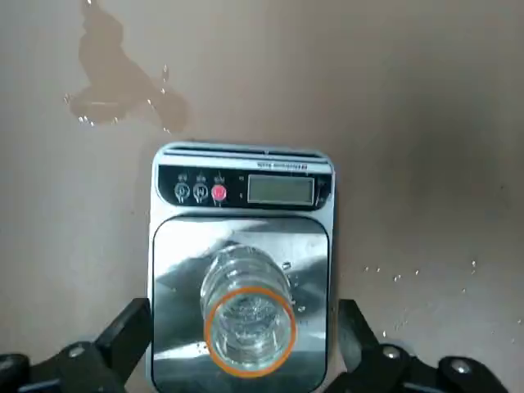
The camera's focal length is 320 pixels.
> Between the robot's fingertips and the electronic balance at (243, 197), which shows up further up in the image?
The electronic balance at (243, 197).
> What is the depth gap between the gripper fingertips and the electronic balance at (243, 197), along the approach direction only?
~10.5 cm.
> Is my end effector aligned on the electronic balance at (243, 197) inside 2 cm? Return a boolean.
False
